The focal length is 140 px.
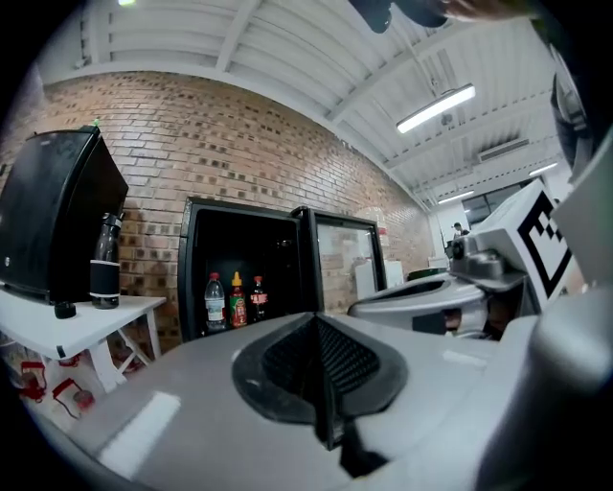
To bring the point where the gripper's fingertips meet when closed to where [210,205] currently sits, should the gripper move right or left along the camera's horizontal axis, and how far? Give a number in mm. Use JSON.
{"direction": "left", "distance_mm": 285}

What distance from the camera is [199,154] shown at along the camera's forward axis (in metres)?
0.656

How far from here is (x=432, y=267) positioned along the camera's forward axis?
2.906 metres

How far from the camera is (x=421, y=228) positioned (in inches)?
129.39

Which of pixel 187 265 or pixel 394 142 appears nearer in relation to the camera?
pixel 187 265

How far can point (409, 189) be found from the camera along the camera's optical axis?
3247 mm

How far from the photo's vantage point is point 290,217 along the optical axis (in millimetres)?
503

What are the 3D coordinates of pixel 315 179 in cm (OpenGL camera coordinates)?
(4.8, 53.4, -117.9)

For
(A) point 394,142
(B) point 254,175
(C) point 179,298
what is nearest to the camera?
(C) point 179,298

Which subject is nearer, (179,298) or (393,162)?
(179,298)

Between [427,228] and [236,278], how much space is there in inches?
198.85

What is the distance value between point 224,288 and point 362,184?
1.759 meters

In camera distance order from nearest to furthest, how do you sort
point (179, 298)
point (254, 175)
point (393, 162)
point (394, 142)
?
point (179, 298) → point (254, 175) → point (394, 142) → point (393, 162)

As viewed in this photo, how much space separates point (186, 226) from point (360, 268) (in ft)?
2.048

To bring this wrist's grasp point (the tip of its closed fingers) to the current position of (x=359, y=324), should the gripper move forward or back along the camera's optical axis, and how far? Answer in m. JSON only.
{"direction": "back", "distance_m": 0.029}

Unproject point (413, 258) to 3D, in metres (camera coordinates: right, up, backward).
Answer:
(1.894, -0.292, -2.337)

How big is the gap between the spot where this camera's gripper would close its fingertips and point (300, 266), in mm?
373

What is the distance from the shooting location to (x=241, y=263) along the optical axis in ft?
2.181

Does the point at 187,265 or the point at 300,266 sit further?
the point at 300,266

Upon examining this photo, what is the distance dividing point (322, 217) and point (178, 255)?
445mm

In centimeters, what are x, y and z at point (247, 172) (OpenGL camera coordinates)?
(-39.4, 44.6, -82.8)

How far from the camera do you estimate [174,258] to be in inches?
20.85

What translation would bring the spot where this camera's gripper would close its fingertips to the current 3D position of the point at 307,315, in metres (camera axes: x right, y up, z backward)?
(-0.009, -0.001, 0.009)

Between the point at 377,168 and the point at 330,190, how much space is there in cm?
150.1

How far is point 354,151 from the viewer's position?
1.781 m

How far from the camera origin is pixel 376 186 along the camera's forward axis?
193.7 centimetres

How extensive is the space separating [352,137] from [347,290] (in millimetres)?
2397
